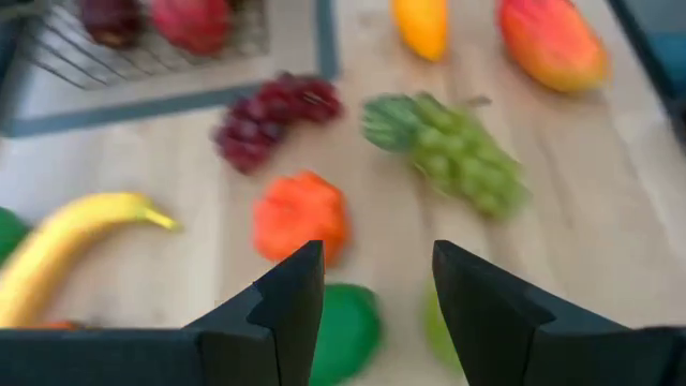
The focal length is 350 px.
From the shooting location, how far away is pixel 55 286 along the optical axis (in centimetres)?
31.7

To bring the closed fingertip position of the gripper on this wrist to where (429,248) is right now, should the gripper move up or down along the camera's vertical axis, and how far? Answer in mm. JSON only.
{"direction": "down", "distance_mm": 25}

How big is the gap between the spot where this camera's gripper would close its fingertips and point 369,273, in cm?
18.7

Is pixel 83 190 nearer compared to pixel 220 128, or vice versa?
pixel 220 128

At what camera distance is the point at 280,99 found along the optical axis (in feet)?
1.036

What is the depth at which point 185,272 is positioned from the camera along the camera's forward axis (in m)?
0.312

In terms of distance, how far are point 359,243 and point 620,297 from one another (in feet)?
0.667

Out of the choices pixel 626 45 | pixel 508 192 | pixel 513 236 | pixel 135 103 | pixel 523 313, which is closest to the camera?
pixel 523 313

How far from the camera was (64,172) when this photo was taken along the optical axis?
37.3cm

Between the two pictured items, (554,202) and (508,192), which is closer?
(508,192)

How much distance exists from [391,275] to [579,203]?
0.558ft

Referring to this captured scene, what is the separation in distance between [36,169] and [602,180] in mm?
568

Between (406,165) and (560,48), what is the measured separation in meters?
0.165

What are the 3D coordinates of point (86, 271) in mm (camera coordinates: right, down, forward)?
(-245, 71, 324)

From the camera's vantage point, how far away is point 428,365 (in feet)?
0.850

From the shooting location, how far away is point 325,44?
0.395 meters

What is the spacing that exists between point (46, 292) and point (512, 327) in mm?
393

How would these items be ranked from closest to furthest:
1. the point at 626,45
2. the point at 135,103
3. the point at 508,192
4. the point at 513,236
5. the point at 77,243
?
the point at 508,192, the point at 513,236, the point at 77,243, the point at 626,45, the point at 135,103

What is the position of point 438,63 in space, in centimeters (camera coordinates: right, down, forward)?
(9.8, -13.9, 36.3)

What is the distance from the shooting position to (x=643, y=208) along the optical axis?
282mm

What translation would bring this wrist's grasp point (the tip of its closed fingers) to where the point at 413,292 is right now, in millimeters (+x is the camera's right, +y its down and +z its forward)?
(45, 58, 171)

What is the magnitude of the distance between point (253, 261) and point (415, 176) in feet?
0.540

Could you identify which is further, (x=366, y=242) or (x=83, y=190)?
(x=83, y=190)

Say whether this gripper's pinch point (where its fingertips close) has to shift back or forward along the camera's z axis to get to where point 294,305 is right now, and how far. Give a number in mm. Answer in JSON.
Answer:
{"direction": "back", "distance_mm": 40}

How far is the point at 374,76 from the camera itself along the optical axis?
368 mm

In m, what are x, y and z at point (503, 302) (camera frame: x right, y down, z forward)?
(0.030, 0.020, 0.066)

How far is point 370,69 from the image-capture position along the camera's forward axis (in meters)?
0.373
